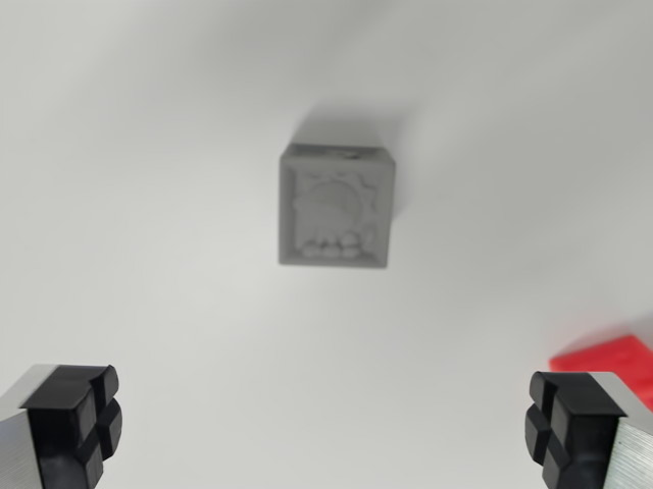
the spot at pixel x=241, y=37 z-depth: 0.272 m
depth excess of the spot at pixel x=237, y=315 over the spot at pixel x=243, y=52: 0.047 m
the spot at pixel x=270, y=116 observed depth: 0.285 m
